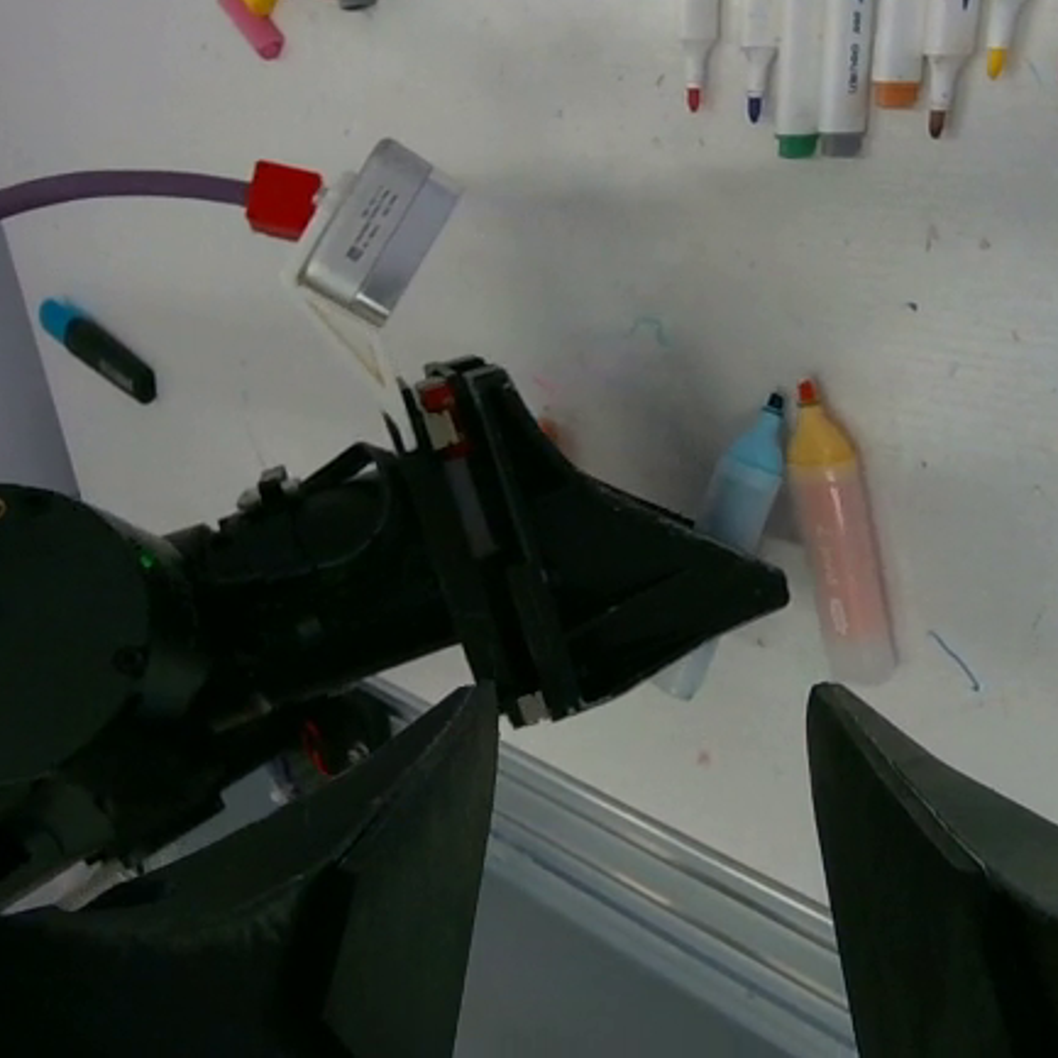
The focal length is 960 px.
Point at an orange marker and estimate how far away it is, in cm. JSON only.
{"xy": [822, 458], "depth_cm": 30.5}
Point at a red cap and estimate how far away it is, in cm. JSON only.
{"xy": [279, 208], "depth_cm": 24.9}
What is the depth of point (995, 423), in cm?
27.7
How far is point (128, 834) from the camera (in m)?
0.247
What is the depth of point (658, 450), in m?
0.358
